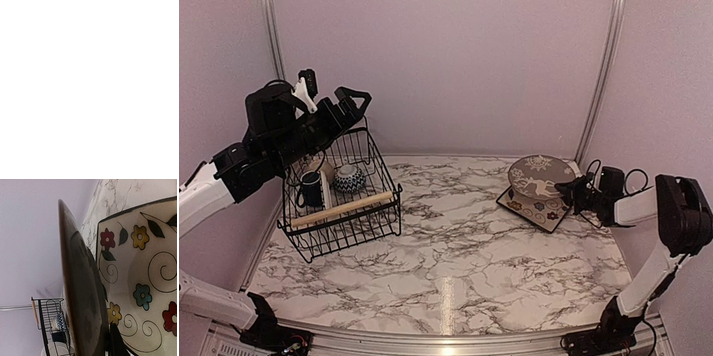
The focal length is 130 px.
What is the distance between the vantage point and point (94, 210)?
1.000ft

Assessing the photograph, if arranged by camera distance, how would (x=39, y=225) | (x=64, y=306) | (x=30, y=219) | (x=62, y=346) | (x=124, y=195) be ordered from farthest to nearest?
(x=64, y=306) > (x=62, y=346) > (x=39, y=225) > (x=30, y=219) > (x=124, y=195)

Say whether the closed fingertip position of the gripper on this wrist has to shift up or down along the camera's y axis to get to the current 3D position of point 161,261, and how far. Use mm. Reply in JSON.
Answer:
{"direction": "up", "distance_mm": 58}

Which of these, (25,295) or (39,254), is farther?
(25,295)

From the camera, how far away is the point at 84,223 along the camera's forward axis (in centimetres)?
37.5

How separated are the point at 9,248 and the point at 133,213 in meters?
0.445

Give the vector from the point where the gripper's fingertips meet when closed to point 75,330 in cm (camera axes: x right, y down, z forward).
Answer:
(-1.2, -2.7, -5.0)

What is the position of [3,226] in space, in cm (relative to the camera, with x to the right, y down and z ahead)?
(-27.6, -13.0, 33.3)

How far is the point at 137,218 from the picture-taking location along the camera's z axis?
150mm

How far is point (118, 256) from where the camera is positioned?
20.5cm

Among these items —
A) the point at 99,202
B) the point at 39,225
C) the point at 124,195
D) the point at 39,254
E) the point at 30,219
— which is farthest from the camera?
the point at 39,254

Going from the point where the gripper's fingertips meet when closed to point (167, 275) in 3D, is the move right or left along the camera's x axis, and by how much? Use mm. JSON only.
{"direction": "right", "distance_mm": 80}

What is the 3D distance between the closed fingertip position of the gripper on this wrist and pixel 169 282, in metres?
0.092

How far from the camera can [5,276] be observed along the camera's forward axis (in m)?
0.543

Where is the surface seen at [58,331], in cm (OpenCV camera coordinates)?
(-18.6, 39.1, 70.0)

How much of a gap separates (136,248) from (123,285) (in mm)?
65

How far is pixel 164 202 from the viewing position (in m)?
0.106

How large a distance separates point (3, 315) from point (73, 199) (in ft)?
3.323

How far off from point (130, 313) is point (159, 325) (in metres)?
0.059

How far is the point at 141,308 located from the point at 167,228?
111mm

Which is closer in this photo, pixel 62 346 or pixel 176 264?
pixel 176 264

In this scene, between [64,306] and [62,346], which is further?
[64,306]

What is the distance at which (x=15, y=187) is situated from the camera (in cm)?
25.0

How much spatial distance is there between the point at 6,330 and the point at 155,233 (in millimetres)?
1108

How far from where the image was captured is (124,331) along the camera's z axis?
0.189m

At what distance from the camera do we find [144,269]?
15.6cm

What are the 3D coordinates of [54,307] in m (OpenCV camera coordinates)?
(-0.235, 0.278, 0.831)
